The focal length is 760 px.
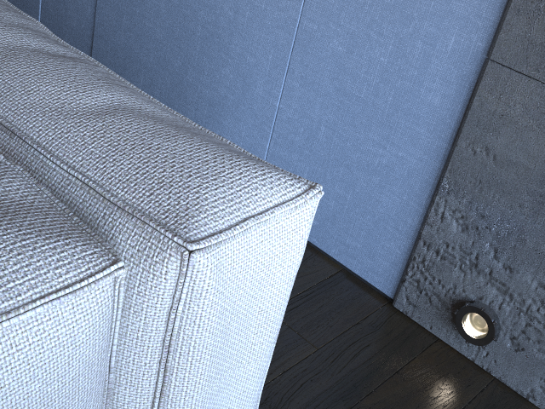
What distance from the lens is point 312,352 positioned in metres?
1.72

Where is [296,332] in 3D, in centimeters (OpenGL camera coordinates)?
(5, -29, -176)

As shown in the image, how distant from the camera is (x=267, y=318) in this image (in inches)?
41.4

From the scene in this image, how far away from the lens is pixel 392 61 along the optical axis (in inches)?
67.7

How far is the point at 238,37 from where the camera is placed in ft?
6.57

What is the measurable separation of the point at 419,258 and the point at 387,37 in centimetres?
52

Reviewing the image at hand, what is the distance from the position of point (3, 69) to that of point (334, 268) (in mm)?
1115

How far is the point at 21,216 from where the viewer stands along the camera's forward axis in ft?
2.69

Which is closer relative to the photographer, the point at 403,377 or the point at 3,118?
the point at 3,118

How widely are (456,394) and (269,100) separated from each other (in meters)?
0.85

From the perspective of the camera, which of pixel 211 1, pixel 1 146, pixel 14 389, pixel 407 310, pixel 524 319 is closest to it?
pixel 14 389

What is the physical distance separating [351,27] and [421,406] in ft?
2.81

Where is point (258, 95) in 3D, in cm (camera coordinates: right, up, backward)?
(-4, 29, -202)

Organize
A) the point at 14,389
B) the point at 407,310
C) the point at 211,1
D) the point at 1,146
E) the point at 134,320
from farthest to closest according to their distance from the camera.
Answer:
the point at 211,1
the point at 407,310
the point at 1,146
the point at 134,320
the point at 14,389

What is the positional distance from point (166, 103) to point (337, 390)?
105 centimetres

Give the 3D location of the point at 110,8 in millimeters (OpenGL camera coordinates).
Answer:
(-510, 618, -2325)

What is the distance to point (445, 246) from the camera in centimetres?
176

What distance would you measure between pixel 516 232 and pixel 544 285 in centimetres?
12

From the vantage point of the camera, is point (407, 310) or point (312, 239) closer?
point (407, 310)

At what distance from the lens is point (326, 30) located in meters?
1.81

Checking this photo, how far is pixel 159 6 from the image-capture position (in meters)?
2.17

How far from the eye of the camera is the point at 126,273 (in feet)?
2.68

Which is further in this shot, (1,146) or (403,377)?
(403,377)
